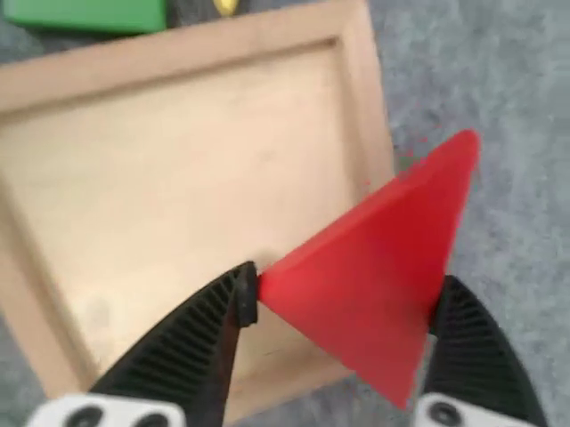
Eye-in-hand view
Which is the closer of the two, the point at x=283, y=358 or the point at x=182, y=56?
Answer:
the point at x=182, y=56
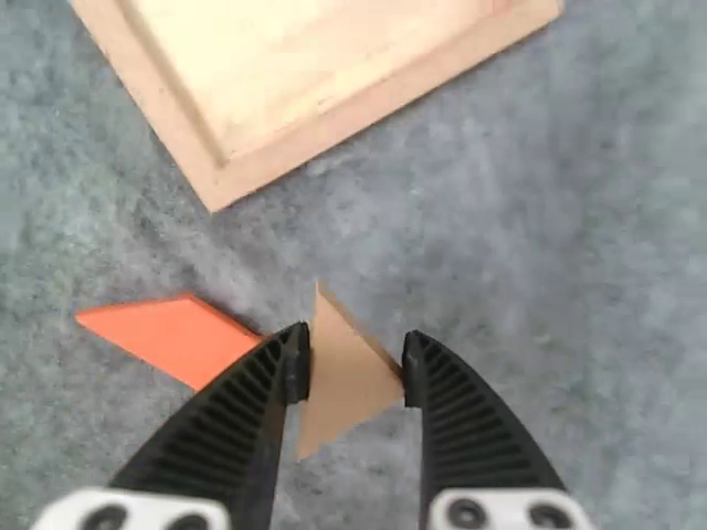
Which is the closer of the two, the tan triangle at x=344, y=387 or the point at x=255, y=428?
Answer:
the point at x=255, y=428
